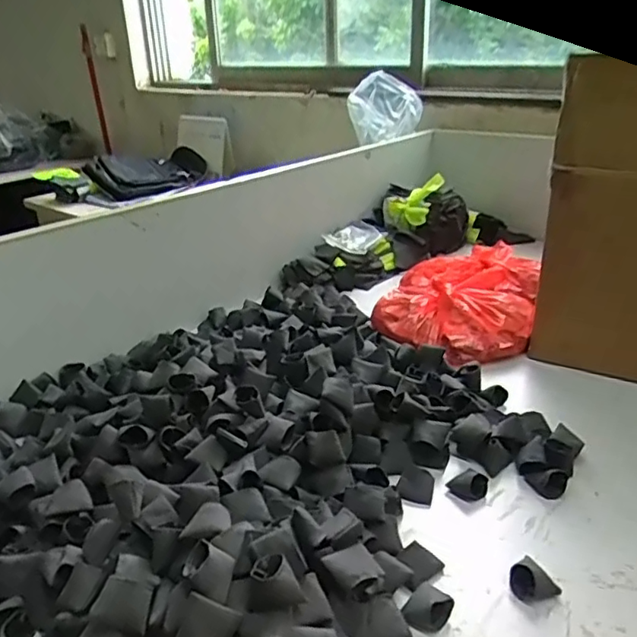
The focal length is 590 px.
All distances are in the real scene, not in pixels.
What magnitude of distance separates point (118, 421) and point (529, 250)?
3.113 feet

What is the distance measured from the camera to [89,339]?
93.7 centimetres

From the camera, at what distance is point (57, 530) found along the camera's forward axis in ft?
1.940

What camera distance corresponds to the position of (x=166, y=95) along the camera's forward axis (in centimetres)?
226.3

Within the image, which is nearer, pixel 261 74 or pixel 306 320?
pixel 306 320

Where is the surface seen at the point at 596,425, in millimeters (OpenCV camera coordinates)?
(366, 141, 775)

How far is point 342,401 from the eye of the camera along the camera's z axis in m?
0.696

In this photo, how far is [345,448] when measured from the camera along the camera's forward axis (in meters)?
0.678

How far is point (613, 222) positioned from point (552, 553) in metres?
0.494

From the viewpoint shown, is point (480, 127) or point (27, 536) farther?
point (480, 127)

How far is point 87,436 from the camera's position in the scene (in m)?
0.706

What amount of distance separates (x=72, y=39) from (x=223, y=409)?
2.286 meters

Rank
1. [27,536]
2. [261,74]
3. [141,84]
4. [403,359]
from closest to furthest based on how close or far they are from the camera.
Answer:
[27,536]
[403,359]
[261,74]
[141,84]

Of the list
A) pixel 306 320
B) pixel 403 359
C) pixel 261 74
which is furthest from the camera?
pixel 261 74

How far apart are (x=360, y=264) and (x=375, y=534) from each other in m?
0.694

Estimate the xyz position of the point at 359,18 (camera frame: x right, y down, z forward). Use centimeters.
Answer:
(12.2, -89.7, 176.0)

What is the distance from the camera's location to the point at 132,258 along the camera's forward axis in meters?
0.940

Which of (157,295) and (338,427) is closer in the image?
(338,427)

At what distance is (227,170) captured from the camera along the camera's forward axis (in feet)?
6.838

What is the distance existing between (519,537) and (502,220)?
3.201 feet

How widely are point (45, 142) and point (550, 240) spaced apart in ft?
7.596

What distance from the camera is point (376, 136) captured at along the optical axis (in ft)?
4.968

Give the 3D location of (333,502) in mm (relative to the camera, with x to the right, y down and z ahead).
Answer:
(16, 195, 621)
